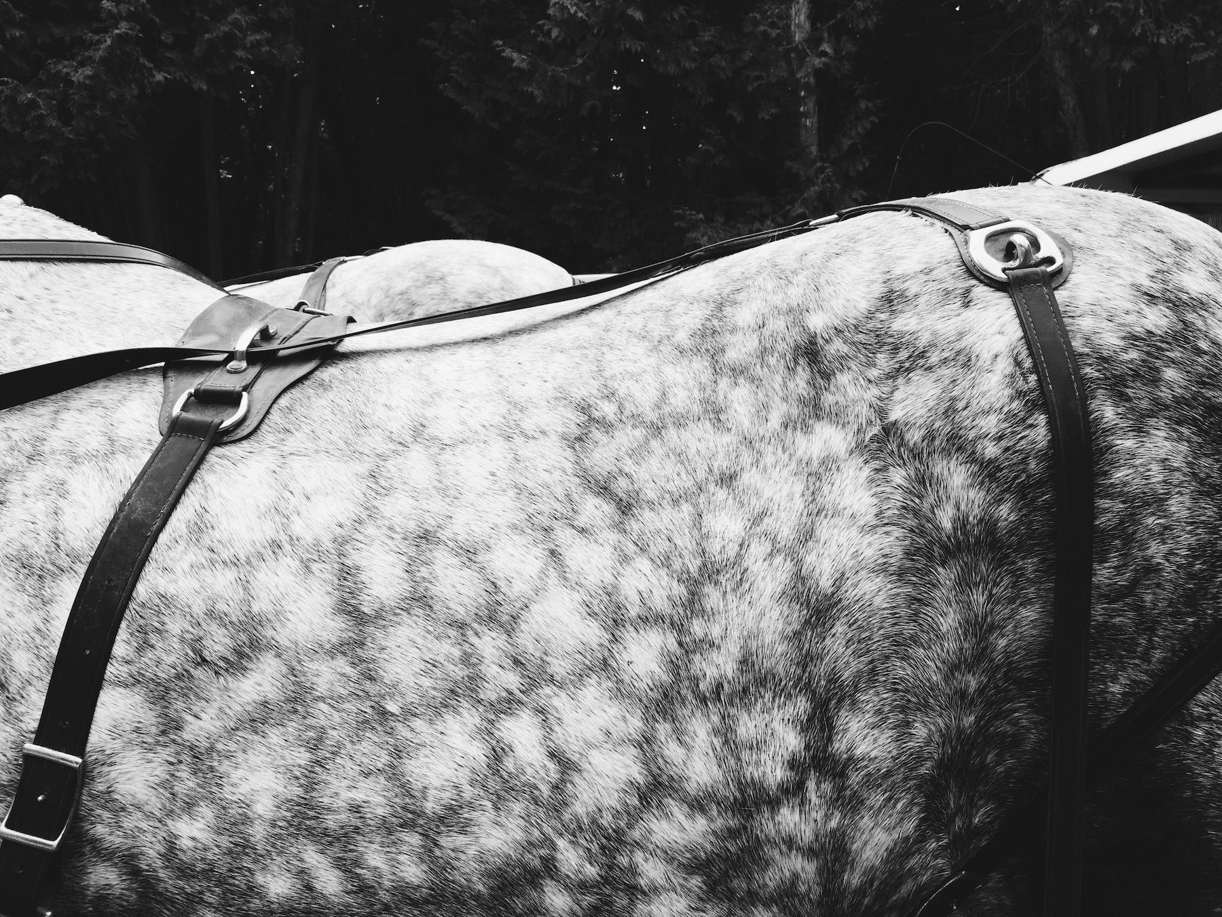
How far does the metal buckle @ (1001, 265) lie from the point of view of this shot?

Roughly 121.4 cm.

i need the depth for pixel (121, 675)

Roughly 121.4 cm.

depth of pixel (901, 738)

Roughly 118.0 cm.

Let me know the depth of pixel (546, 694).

Roughly 119.4 cm.

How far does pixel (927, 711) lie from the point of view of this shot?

Roughly 118.5 cm.

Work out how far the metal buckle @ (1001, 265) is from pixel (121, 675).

Roughly 99.8 cm.

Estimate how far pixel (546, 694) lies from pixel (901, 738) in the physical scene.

Roughly 35.9 cm.

